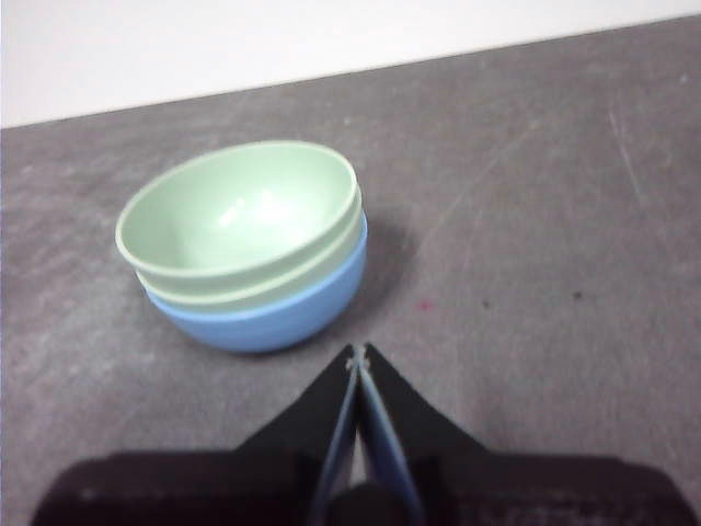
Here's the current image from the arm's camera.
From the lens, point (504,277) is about thirty-two centimetres away.
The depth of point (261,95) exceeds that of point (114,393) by forty-two centimetres.
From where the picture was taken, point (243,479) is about five centimetres away.
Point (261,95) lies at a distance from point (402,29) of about twenty-two centimetres.
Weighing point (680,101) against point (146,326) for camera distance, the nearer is point (146,326).
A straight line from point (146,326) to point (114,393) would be six centimetres long.
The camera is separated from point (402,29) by sixty-eight centimetres.
